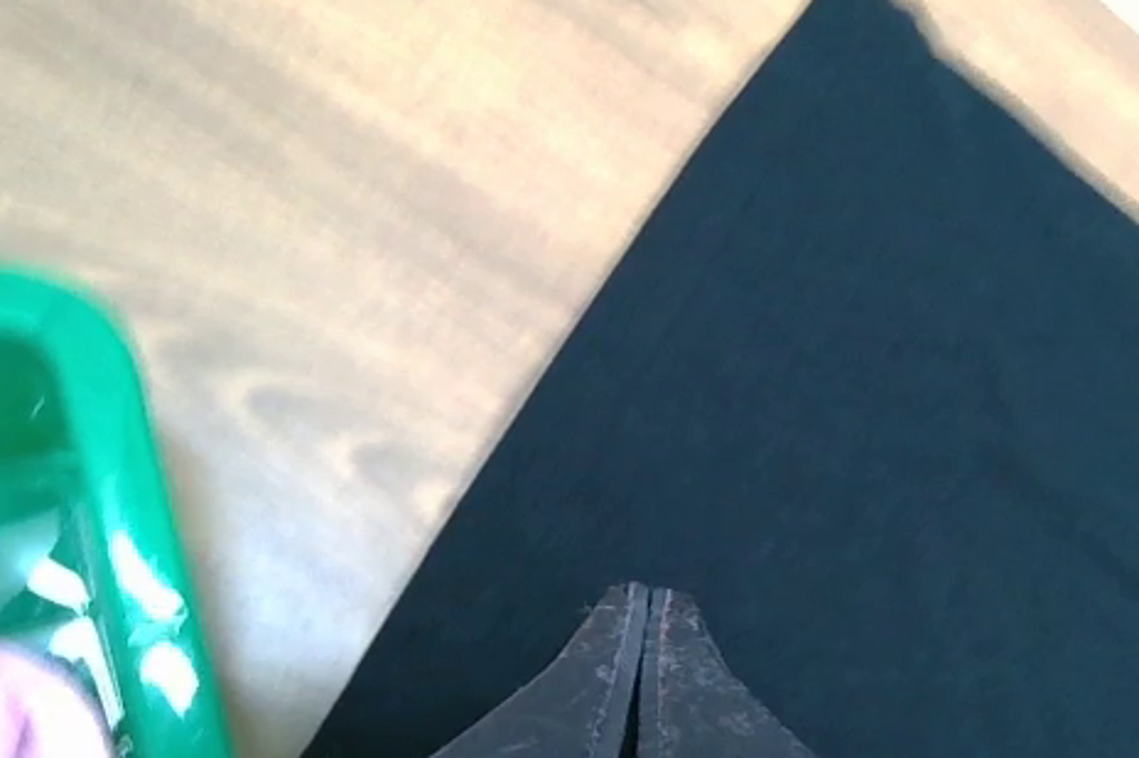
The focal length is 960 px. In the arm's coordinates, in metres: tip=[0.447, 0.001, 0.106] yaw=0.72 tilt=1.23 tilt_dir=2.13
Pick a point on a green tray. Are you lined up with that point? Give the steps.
Green tray: at (35, 526)
Spot straight below the gripper: (517, 677)
Offset right in the image ≈ -0.102 m
Offset up in the image ≈ 0.025 m
Image right, in the arm's axes = (cos(yaw), sin(yaw)) = (cos(0.72), sin(0.72)) = (0.752, 0.659)
Image up, in the arm's axes = (-sin(yaw), cos(yaw)) = (-0.659, 0.752)
Move = offset right × image right + offset up × image up = -0.102 × (0.752, 0.659) + 0.025 × (-0.659, 0.752) = (-0.093, -0.048) m
Goal = tip + move = (0.447, 0.001) + (-0.093, -0.048) = (0.354, -0.047) m
Distance to move = √((-0.093)² + (-0.048)²) = 0.105 m
Lined up (within 0.02 m)? 0.105 ≥ 0.02, so no
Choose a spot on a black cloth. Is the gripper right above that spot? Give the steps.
Black cloth: at (995, 501)
Spot straight below the gripper: (517, 677)
Offset right in the image ≈ 0.144 m
Offset up in the image ≈ 0.059 m
Image right, in the arm's axes = (cos(yaw), sin(yaw)) = (cos(0.72), sin(0.72)) = (0.752, 0.659)
Image up, in the arm's axes = (-sin(yaw), cos(yaw)) = (-0.659, 0.752)
Move = offset right × image right + offset up × image up = 0.144 × (0.752, 0.659) + 0.059 × (-0.659, 0.752) = (0.069, 0.139) m
Goal = tip + move = (0.447, 0.001) + (0.069, 0.139) = (0.516, 0.140) m
Distance to move = √(0.069² + 0.139²) = 0.155 m
Lined up (within 0.02 m)? 0.155 ≥ 0.02, so no
